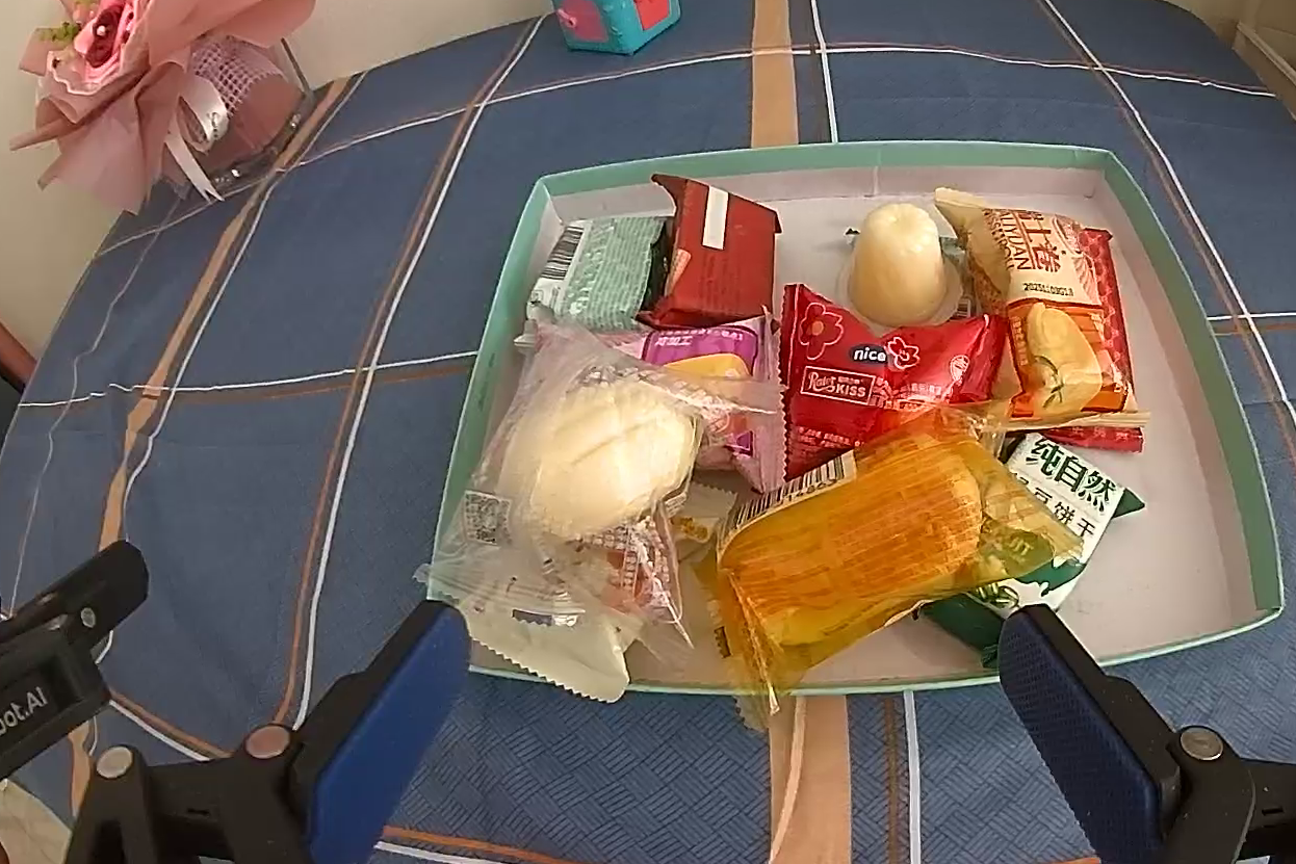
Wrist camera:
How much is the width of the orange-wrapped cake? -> 1.7 inches
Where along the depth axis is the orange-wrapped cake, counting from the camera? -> 6.0 inches
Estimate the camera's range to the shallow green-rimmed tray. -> 7.9 inches
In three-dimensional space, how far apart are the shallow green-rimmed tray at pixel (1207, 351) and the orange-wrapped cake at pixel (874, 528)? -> 6.6 inches
